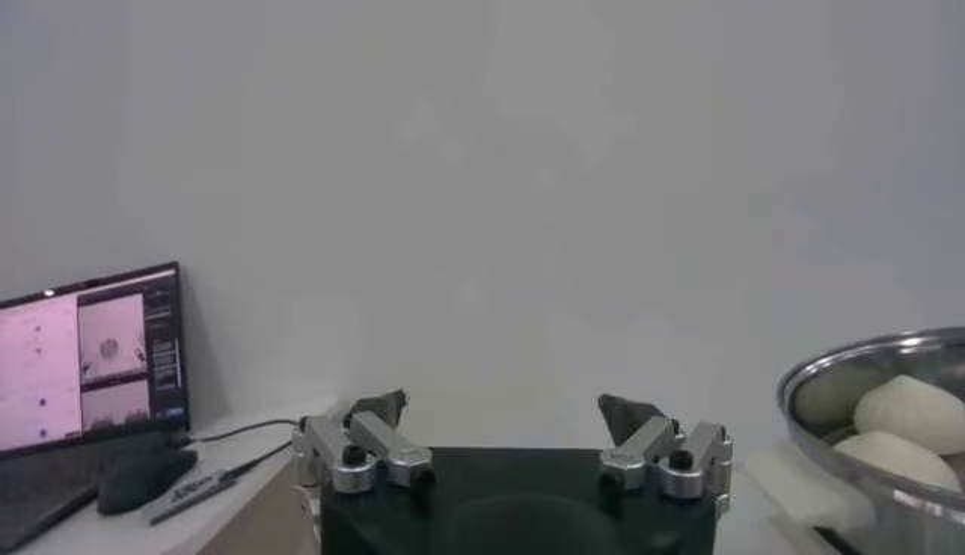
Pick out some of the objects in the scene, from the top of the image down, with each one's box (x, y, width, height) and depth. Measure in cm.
- black laptop: [0, 262, 188, 290]; 75.5 cm
- silver metal pot: [778, 327, 187, 228]; 45.0 cm
- white bun: [853, 376, 112, 79]; 40.3 cm
- white bun: [835, 431, 125, 61]; 34.5 cm
- black computer mouse: [98, 449, 100, 67]; 51.1 cm

